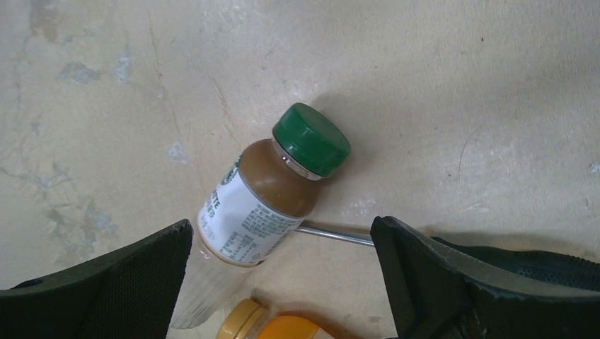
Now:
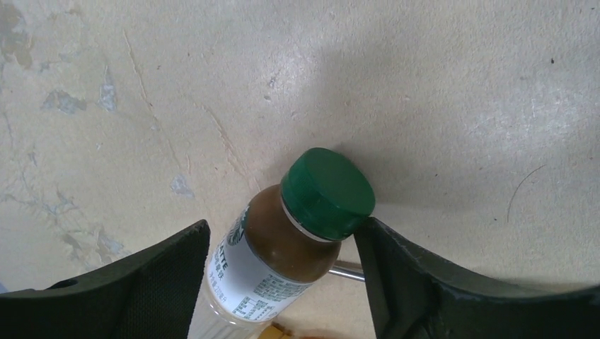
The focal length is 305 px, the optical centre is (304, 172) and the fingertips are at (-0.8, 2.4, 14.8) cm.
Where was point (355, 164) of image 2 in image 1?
[336, 125]
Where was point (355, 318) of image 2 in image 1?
[330, 286]
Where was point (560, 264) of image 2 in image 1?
[502, 215]
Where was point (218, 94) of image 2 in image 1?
[223, 65]
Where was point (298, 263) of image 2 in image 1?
[284, 194]
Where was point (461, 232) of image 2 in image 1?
[422, 188]
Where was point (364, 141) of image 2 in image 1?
[342, 106]
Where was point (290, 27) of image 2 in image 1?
[287, 9]
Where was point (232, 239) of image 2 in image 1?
[225, 180]
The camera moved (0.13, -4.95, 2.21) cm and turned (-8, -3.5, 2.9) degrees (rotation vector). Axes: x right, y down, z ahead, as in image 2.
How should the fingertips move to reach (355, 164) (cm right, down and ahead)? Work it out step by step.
In image 1: (336, 125)
Lens distortion: small
With the camera's turn undone = (336, 125) rotated by (8, 3.5, -2.9) degrees = (353, 77)
Parallax in y = 77 - 164 = -87 px
Pixels from centre = 77 - 172 = -95 px
Depth = (focal length * move down - pixels from centre * move ahead) / parallax = (305 * (-4.95) - (-95) * 2.21) / (-87) = (-1509.75 - (-209.95)) / (-87) = -1299.8 / (-87) = 14.9 cm
Right of the camera = (x - centre x) * depth / focal length = (355 - 304) * 14.9 / 305 = 2.5 cm
Down from the camera = (y - centre y) * depth / focal length = (164 - 172) * 14.9 / 305 = -0.4 cm
From the fingertips = (right, down, depth) - fingertips = (2.5, -0.4, 14.9) - (-0.8, 2.4, 14.8) = (3.3, -2.8, 0.1) cm
Would closing now pinch that exact spot? no
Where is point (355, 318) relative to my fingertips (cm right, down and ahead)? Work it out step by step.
In image 1: (330, 286)
Lens distortion: small
With the camera's turn undone = (330, 286) rotated by (8, 3.5, -2.9) degrees = (352, 238)
Parallax in y = 238 - 318 = -80 px
Pixels from centre = 238 - 172 = 66 px
Depth = (focal length * move down - pixels from centre * move ahead) / parallax = (305 * (-4.95) - 66 * 2.21) / (-80) = (-1509.75 - 145.86) / (-80) = -1655.61 / (-80) = 20.7 cm
Right of the camera = (x - centre x) * depth / focal length = (355 - 304) * 20.7 / 305 = 3.5 cm
Down from the camera = (y - centre y) * depth / focal length = (318 - 172) * 20.7 / 305 = 9.9 cm
From the fingertips = (right, down, depth) - fingertips = (3.5, 9.9, 20.7) - (-0.8, 2.4, 14.8) = (4.3, 7.5, 5.9) cm
Would closing now pinch that exact spot? no
